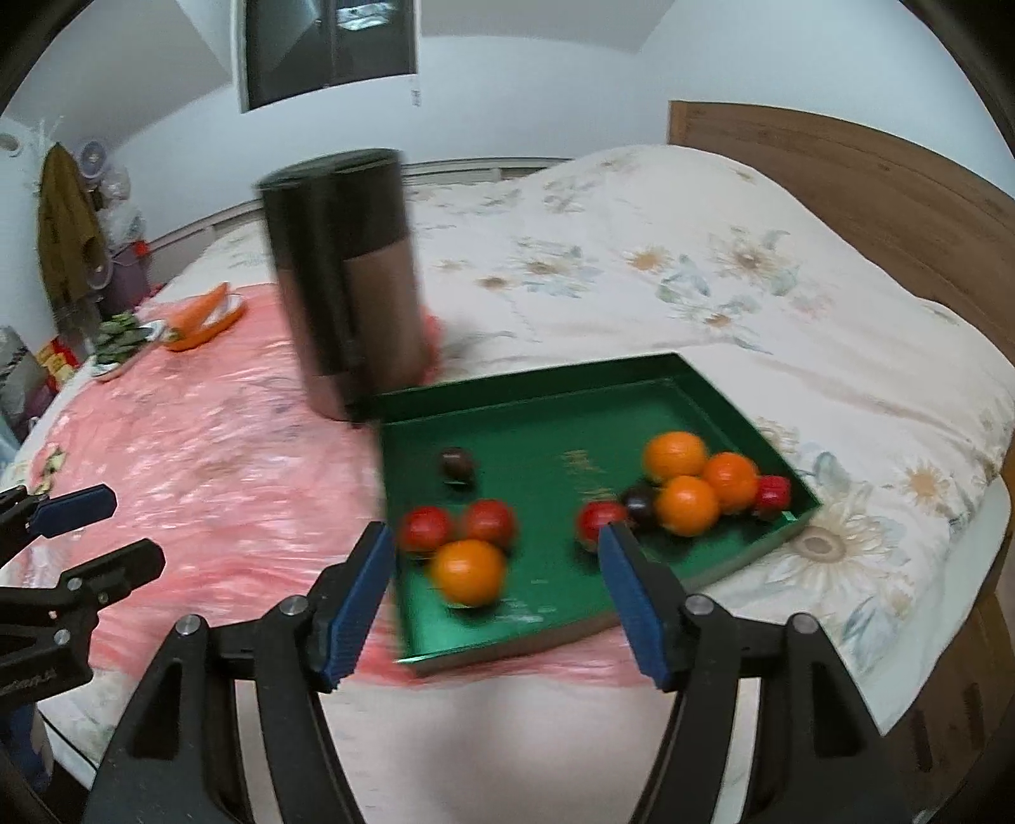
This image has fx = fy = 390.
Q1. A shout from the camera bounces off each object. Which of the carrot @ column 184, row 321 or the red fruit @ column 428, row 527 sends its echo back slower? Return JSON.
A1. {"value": "the carrot"}

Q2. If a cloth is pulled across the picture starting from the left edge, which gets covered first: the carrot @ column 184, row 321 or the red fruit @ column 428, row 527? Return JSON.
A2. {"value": "the carrot"}

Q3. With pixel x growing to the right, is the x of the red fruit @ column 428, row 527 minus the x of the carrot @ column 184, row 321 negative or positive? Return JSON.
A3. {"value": "positive"}

